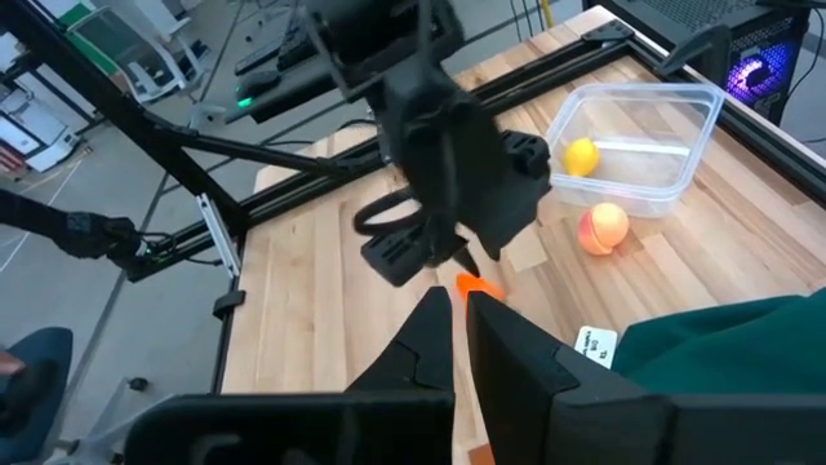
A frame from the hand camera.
Give the two-axis move, ignoring depth, that centers the gripper on the white card.
Answer: Right by 17.2 cm and down by 18.9 cm
Give the horizontal offset in the image from the fingertips to the peach @ (603, 221).
Answer: Right by 19.6 cm
Determine the axial distance between the fingertips and the peach @ (603, 221).
Answer: About 32.6 cm
